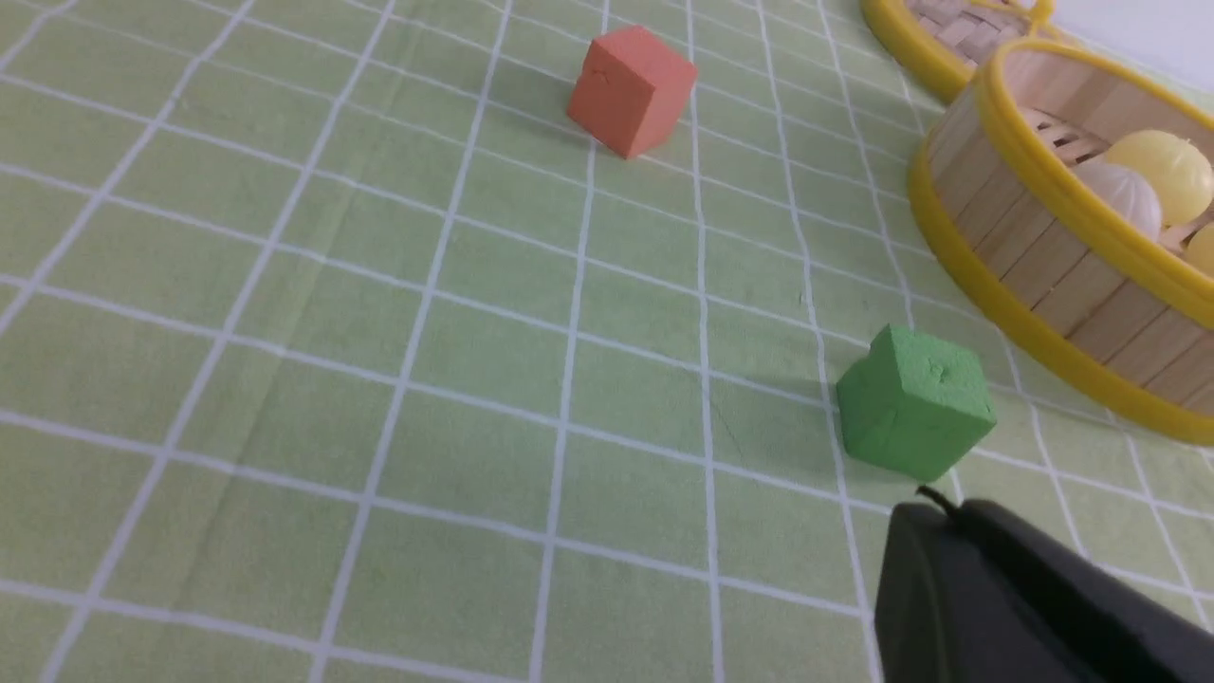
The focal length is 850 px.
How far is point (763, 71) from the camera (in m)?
0.458
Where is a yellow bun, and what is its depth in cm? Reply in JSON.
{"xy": [1162, 165], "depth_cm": 41.6}
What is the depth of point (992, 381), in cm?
34.1
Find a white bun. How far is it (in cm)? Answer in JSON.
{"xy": [1124, 200], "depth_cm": 35.7}
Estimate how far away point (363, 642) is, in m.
0.183
